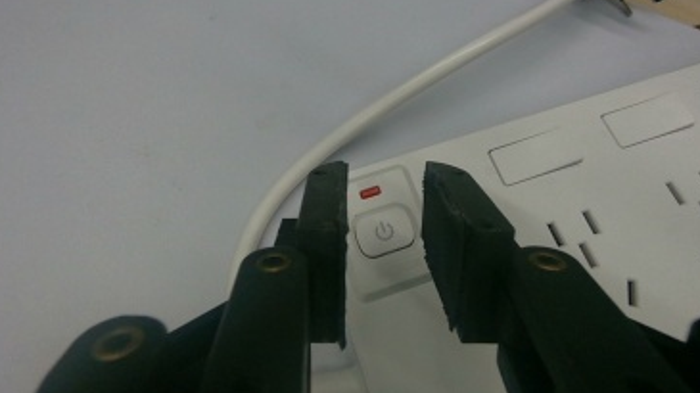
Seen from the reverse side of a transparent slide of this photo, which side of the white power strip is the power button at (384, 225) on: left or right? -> Right.
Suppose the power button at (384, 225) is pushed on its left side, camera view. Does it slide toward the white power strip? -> Yes.
